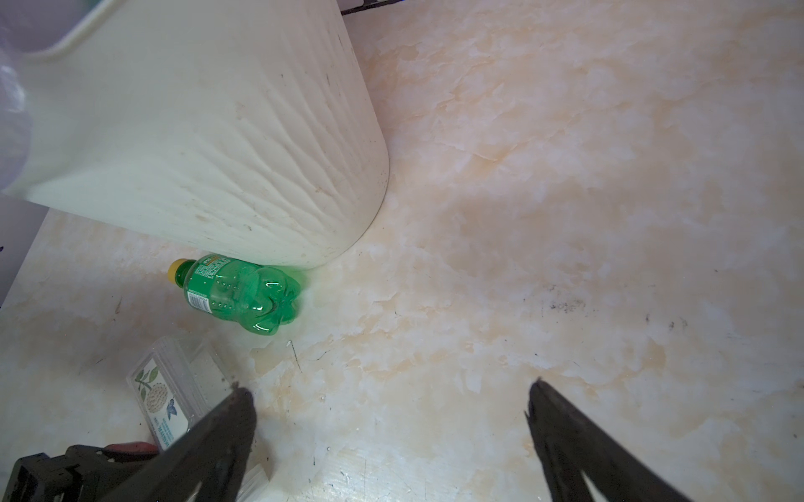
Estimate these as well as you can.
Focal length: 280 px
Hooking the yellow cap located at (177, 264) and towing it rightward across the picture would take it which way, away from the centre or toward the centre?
toward the centre
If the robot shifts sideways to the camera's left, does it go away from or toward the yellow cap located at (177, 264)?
toward
